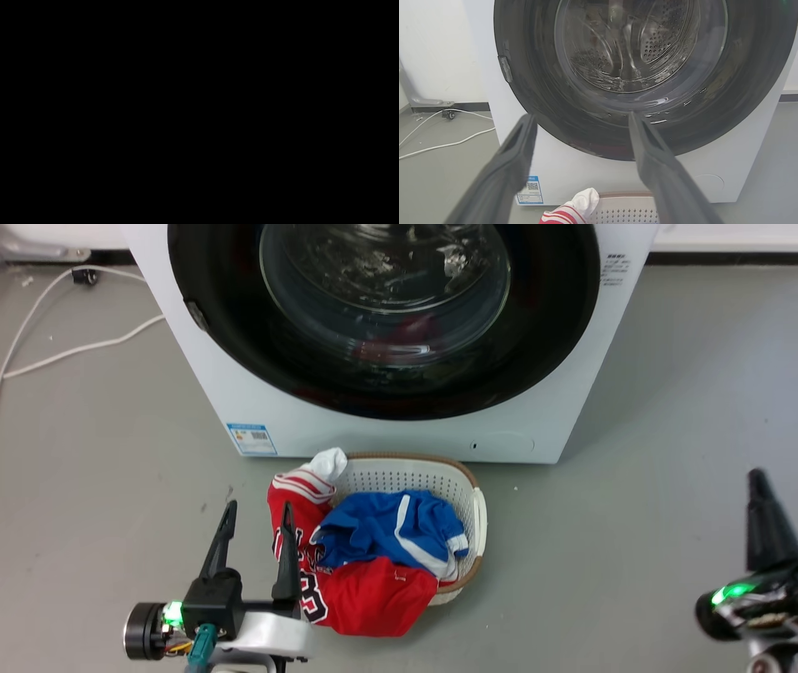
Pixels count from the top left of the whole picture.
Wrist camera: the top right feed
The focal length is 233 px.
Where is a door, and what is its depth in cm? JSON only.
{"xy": [528, 33], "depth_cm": 39.6}
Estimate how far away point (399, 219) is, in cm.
65.9
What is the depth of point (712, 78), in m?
0.43
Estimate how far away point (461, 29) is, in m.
0.98
